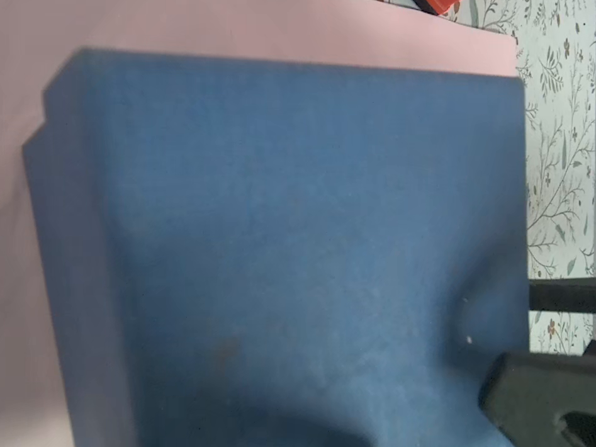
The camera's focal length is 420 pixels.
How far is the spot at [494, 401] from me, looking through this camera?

Roughly 4.2 in.

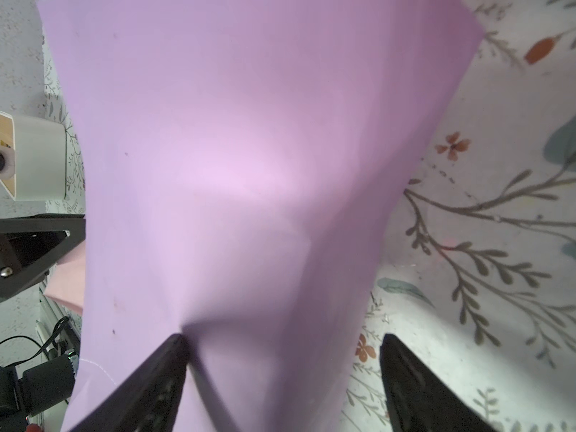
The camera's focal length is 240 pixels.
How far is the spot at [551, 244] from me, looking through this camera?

Roughly 3.5 in.

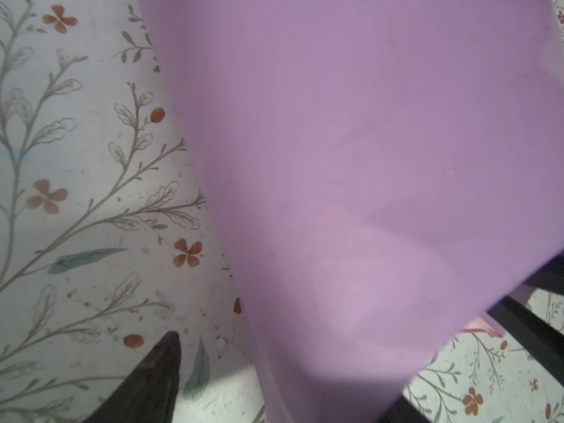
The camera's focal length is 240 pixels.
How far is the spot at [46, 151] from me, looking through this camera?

Roughly 3.7 in.

